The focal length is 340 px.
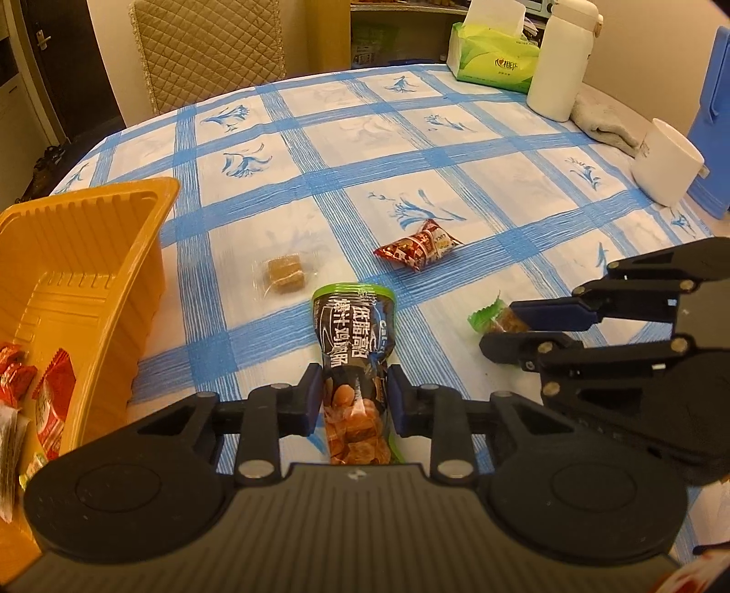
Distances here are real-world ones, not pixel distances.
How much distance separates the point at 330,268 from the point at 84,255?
19.1 centimetres

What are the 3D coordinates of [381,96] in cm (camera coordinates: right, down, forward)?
(3.0, -23.2, 36.3)

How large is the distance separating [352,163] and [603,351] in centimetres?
24.0

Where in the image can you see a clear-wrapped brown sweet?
[284, 275]

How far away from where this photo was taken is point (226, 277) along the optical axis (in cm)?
20.8

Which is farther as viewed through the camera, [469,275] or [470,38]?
[470,38]

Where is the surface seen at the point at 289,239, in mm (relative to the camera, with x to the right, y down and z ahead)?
(-46, -34, 227)

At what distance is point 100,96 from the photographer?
1774 mm

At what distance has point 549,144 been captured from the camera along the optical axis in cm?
31.8

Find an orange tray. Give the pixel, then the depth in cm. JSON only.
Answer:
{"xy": [78, 256], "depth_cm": 19.6}

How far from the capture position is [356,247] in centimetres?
22.3

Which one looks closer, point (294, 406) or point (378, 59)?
point (294, 406)

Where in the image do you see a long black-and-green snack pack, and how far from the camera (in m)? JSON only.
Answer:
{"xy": [354, 338], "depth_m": 0.153}

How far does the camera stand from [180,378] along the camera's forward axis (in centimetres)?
16.8

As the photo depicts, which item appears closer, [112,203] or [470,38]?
[112,203]

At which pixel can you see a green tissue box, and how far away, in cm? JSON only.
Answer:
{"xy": [493, 57], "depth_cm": 36.8}

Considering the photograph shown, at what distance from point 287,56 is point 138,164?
3.213 ft

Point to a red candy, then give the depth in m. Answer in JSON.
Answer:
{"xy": [418, 244], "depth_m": 0.202}

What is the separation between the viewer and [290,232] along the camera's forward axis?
0.230 metres

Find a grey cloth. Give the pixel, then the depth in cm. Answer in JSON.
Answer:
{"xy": [602, 123], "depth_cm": 32.2}

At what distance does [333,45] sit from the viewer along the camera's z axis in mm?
787

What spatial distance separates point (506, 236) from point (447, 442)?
0.198m

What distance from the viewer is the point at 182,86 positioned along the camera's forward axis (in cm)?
76.0
